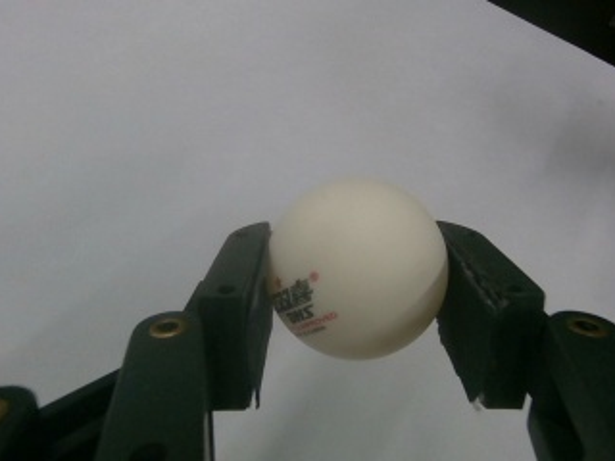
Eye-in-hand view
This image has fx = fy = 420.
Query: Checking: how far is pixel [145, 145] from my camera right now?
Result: approx. 22.4 centimeters
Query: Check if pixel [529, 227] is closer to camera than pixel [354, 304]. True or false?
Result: false
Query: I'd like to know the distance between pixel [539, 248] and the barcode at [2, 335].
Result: There isn't a barcode in this view.
